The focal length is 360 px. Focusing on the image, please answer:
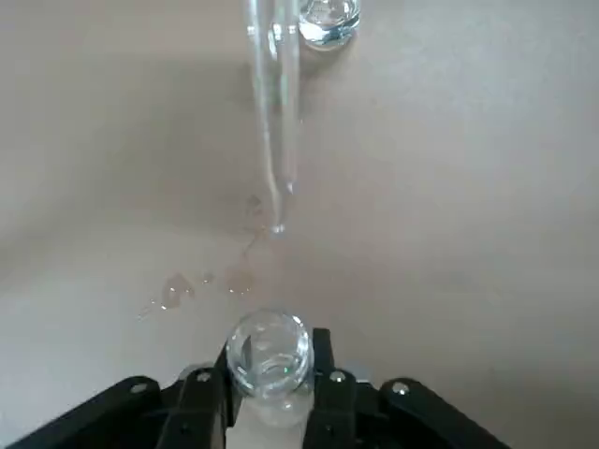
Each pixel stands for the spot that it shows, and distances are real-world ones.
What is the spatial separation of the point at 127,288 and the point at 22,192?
145mm

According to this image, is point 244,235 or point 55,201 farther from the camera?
point 55,201

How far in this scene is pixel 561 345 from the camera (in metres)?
0.268

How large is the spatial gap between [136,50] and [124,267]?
214 millimetres

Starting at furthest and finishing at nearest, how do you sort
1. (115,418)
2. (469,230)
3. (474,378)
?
(469,230) → (474,378) → (115,418)

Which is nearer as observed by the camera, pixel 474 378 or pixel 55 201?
pixel 474 378

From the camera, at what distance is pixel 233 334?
136 millimetres

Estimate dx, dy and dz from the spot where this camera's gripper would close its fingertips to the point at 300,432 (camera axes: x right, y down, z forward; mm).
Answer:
(8, 103, 118)

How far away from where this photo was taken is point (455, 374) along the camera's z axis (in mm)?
272

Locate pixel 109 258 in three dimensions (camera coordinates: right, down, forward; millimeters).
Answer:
(-169, 26, 318)

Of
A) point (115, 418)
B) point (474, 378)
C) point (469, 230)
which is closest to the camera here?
point (115, 418)

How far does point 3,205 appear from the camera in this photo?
33.8cm

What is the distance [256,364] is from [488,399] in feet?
0.733

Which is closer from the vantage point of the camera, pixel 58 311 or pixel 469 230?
pixel 469 230

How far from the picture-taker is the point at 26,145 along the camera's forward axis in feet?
1.141

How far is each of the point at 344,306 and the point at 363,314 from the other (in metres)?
0.016

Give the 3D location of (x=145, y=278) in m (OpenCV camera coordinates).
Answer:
(-0.134, 0.042, 0.311)

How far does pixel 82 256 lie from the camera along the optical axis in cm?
32.1

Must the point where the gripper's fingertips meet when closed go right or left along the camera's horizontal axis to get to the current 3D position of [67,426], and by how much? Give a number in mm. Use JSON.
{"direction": "left", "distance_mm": 48}

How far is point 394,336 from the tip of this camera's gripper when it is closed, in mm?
153

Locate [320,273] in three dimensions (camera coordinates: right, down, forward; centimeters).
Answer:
(1.6, 3.6, 29.7)

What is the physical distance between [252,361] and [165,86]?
306 mm

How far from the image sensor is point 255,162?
32.1 cm

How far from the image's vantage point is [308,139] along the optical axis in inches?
12.58

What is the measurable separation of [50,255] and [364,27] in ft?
1.164

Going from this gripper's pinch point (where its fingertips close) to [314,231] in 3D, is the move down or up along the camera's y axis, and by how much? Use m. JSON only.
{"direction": "up", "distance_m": 0.049}

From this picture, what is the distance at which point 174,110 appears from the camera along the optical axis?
0.339m
